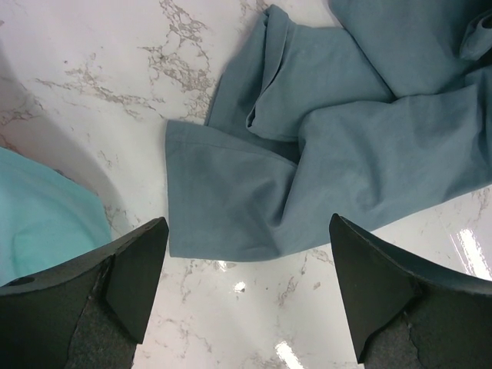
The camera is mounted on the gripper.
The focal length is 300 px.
> Give the depth of the blue cloth at 54,222 relative to the camera. (Unit: centimeters) Roughly is fine. Don't use digits.
twenty-three centimetres
> left or right of the jaws: the blue-grey cloth at 361,122
right
> How far is the blue-grey cloth at 361,122 beyond where the jaws currently end, along the gripper axis, in centimeters? Roughly is fine. Don't use digits.
fifteen centimetres
> What's the sideways correction so the jaws line up with the blue cloth at 54,222, in centimeters? Roughly is fine. Don't use digits.
fifteen centimetres to the left
